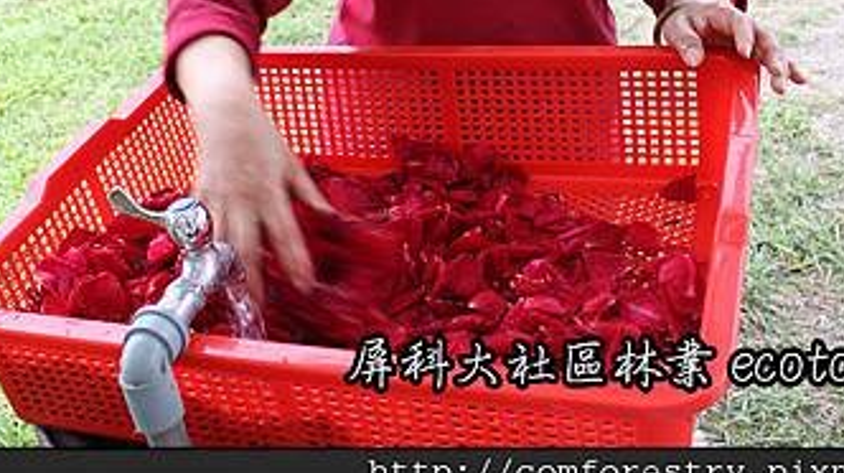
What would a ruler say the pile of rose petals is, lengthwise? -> ~0.55 metres
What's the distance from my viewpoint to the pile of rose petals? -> ~1.95 metres
